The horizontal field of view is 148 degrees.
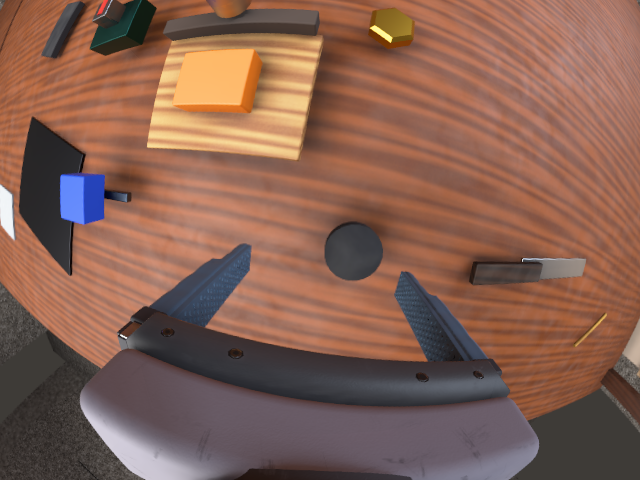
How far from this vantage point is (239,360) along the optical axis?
0.063m

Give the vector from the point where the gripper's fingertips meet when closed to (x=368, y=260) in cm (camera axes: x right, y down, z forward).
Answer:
(4.1, -0.8, 2.0)

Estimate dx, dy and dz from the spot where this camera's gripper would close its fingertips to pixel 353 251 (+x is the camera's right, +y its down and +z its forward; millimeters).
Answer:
(26, -16, 19)

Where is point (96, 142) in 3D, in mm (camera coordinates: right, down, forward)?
(-339, -148, 245)

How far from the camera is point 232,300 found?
0.295m

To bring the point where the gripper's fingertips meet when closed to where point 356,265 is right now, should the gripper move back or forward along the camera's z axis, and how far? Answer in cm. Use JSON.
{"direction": "forward", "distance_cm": 2.2}

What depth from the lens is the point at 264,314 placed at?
29.8 centimetres

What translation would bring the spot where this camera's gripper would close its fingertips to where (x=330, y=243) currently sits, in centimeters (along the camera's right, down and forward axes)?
(0.5, -2.3, 2.1)

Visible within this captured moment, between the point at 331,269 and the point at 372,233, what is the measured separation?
0.052m

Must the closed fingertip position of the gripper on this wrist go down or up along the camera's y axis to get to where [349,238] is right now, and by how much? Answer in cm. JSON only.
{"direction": "up", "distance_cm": 2.8}

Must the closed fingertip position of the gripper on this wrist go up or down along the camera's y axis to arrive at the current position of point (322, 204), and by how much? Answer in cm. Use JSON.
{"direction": "up", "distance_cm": 6.4}

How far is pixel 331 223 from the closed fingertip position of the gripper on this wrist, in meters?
0.075

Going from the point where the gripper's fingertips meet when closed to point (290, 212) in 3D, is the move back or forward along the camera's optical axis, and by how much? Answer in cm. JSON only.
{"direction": "forward", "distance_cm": 5.8}

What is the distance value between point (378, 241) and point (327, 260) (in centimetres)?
5.1

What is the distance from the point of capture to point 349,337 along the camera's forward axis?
302 mm

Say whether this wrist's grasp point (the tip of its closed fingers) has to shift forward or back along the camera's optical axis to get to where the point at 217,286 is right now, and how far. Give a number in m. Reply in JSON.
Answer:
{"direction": "back", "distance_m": 0.072}

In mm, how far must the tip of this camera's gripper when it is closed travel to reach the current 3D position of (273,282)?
102

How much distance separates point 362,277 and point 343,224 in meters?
0.054

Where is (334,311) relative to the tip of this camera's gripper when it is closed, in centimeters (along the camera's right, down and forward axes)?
(1.3, 6.0, 8.6)

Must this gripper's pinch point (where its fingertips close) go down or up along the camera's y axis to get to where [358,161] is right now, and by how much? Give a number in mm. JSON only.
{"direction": "up", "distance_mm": 109}
